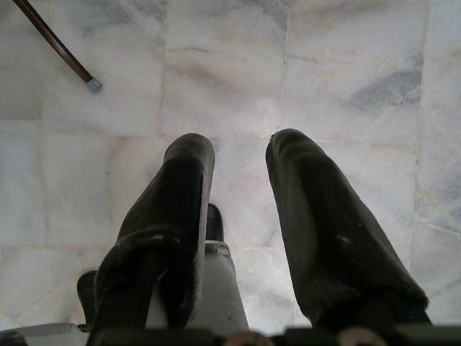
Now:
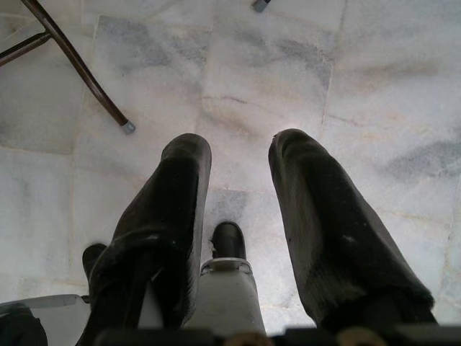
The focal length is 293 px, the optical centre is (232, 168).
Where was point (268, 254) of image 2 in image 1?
[245, 197]
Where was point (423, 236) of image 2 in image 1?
[393, 163]
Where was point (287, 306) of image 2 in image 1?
[268, 246]
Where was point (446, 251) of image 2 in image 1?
[416, 175]
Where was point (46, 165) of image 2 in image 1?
[15, 131]
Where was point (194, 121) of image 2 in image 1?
[159, 74]
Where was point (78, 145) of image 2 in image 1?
[46, 108]
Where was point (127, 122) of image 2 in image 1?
[92, 78]
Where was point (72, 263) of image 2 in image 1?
[50, 227]
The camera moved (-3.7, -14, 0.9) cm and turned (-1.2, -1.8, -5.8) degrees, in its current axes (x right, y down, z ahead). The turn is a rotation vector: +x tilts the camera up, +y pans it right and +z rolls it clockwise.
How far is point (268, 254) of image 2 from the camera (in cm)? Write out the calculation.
In image 1: (245, 197)
Lens distortion: small
With the camera's turn undone = (245, 197) rotated by (1.2, 1.8, 5.8) degrees = (252, 192)
Shift in y = 192 − 254 = -62 px
Pixels from centre = 192 − 168 = 24 px
Depth = (focal length × move down − pixels from centre × move ahead) / shift = (293 × (-14) − 24 × 0.9) / (-62) = (-4102 − 21.6) / (-62) = -4123.6 / (-62) = 66.5 cm
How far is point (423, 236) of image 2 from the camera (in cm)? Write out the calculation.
In image 1: (393, 163)
Lens distortion: small
With the camera's turn undone = (393, 163) rotated by (1.2, 1.8, 5.8) degrees = (405, 174)
Shift in y = 174 − 236 = -62 px
Pixels from centre = 174 − 168 = 6 px
Depth = (focal length × move down − pixels from centre × move ahead) / shift = (293 × (-14) − 6 × 0.9) / (-62) = (-4102 − 5.4) / (-62) = -4107.4 / (-62) = 66.2 cm
